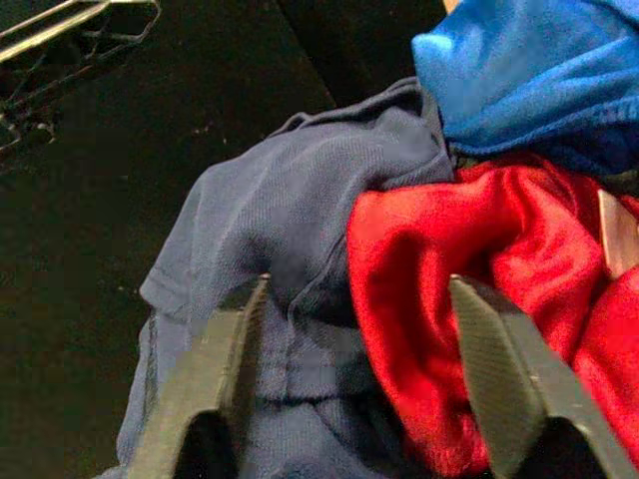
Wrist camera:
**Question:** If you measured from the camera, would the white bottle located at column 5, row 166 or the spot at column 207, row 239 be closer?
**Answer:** not in this picture

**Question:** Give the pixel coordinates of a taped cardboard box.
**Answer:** not in this picture

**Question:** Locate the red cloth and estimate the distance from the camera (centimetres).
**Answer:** column 444, row 299, 12 centimeters

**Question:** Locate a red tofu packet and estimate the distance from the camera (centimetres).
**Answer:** not found

